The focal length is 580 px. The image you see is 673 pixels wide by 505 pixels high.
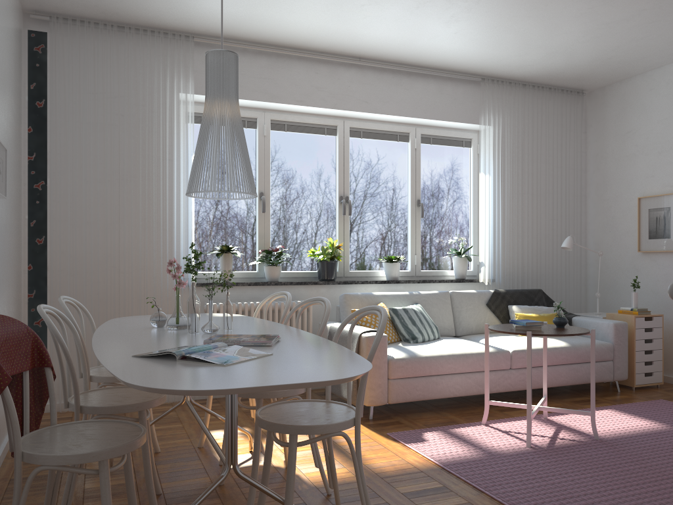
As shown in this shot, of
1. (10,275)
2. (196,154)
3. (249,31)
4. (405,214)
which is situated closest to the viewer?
(196,154)

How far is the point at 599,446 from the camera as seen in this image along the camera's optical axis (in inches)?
135

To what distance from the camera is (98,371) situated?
312cm

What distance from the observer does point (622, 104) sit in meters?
5.79

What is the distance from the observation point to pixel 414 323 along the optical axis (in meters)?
4.63

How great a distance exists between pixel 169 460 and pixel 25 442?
144cm

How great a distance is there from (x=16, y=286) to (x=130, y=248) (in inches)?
33.3

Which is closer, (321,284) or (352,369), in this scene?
(352,369)

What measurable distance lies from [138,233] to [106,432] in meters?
2.68

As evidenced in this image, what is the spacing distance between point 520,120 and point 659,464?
365 centimetres

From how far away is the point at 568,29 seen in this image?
452 cm

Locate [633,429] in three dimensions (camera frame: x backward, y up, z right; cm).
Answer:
(-380, -109, 194)

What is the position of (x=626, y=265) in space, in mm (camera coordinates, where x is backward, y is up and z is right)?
(-5755, -26, 2859)

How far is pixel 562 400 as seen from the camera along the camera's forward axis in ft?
15.3

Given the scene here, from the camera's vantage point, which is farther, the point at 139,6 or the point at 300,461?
the point at 139,6

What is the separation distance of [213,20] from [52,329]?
2922mm

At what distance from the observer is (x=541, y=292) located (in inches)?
220

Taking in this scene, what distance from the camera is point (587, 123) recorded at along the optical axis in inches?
245

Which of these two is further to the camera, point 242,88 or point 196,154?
point 242,88

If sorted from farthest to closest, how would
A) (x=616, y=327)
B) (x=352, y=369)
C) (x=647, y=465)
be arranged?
(x=616, y=327) > (x=647, y=465) > (x=352, y=369)

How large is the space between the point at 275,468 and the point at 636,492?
70.0 inches

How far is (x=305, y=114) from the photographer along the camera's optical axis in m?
5.27

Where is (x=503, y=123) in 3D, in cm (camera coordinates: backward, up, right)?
(-572, 137, 164)
